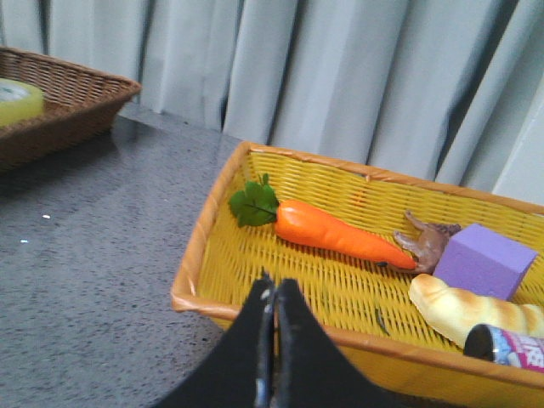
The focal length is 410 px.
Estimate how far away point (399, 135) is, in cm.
63.0
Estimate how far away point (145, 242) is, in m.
0.378
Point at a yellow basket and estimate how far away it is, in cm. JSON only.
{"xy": [355, 297], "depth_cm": 36.2}
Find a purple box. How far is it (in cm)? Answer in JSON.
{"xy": [482, 261], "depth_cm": 35.8}
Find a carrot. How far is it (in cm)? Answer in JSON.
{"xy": [303, 224], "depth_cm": 39.5}
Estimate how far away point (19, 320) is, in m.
0.273
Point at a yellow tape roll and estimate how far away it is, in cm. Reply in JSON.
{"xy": [21, 99], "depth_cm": 44.8}
